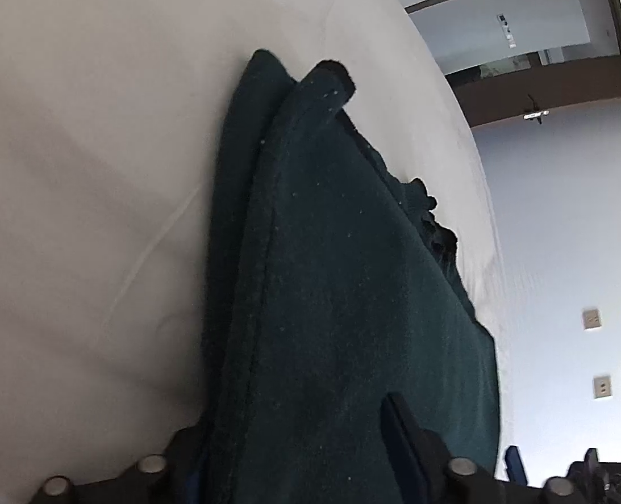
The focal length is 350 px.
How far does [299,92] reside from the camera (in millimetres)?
156

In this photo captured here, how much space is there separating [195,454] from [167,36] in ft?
0.49

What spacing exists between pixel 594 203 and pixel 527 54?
2.69 metres

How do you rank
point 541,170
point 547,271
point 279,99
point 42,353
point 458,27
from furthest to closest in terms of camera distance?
point 458,27
point 541,170
point 547,271
point 279,99
point 42,353

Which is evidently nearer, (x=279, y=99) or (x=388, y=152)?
(x=279, y=99)

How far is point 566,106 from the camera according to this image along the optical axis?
1.62 meters

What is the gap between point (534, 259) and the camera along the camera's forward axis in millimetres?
1559

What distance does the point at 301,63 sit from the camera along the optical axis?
19.9 centimetres

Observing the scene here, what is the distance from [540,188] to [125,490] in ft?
7.19

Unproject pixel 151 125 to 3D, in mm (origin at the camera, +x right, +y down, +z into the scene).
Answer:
(-50, -43, 100)

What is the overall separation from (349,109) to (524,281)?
1.70 m

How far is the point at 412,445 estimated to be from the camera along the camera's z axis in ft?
0.28

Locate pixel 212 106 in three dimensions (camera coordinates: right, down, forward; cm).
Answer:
(-3.8, -5.9, 12.7)

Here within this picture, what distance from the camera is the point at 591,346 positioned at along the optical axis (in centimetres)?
117.0

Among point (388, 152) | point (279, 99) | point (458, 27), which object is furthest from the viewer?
point (458, 27)

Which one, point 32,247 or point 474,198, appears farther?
point 474,198

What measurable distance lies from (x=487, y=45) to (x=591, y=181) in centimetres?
229.8

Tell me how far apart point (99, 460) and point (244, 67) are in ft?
0.55

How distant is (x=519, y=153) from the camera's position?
1.88m

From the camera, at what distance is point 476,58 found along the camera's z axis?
311.2 centimetres

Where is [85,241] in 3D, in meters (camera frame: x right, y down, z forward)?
(-0.056, -0.005, 0.075)

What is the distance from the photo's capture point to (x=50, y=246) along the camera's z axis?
6.6 cm

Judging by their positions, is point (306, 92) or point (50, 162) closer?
point (50, 162)
